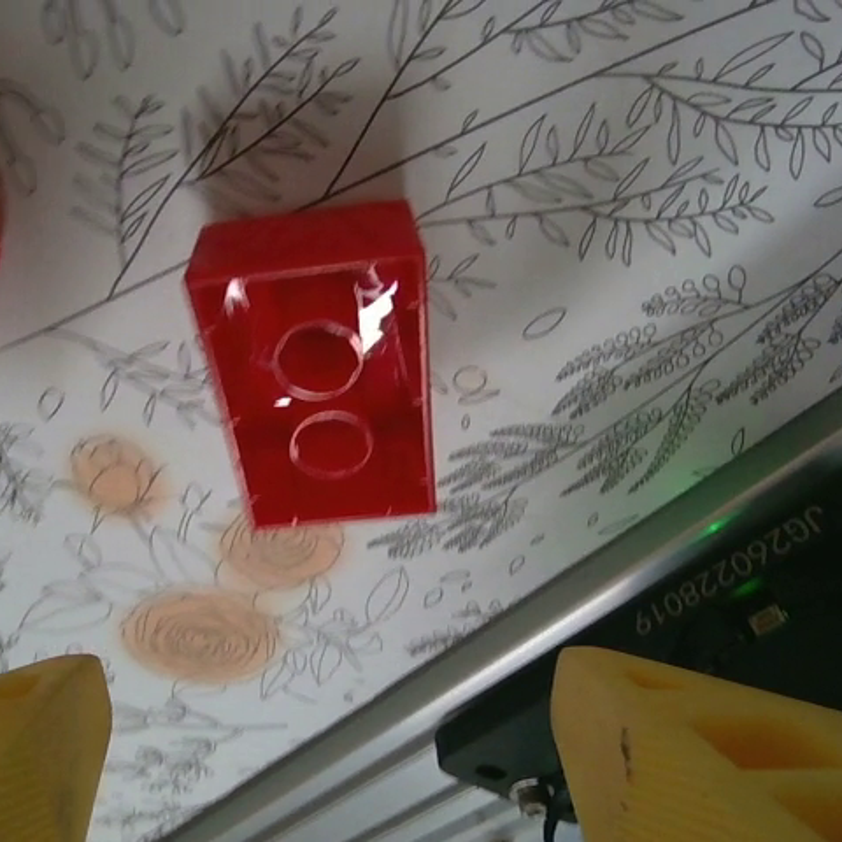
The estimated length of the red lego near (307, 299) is 49 mm.
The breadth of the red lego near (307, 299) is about 30 mm.
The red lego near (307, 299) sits 96 mm from the camera.
